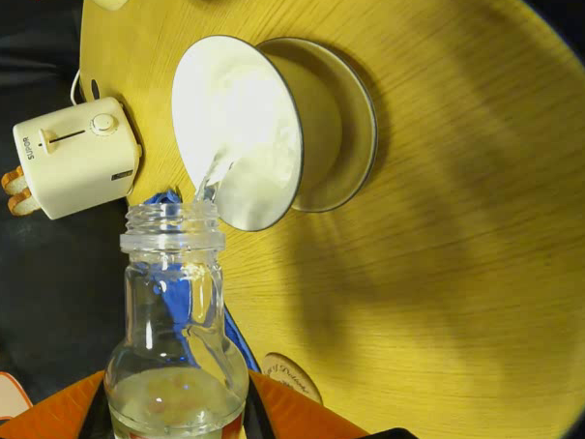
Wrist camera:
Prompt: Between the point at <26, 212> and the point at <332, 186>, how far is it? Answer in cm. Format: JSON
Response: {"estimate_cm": 50.7}

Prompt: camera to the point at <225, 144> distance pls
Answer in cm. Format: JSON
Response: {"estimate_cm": 14.3}

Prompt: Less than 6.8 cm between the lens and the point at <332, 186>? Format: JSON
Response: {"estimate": false}

